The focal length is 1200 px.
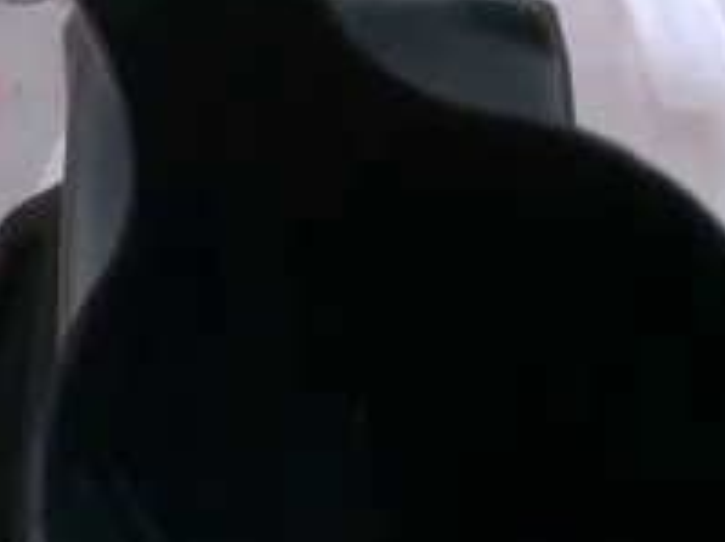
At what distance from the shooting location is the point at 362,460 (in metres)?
0.057

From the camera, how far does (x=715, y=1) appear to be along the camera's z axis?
27.1cm

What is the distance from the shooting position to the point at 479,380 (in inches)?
2.28

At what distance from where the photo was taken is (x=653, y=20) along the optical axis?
10.98 inches
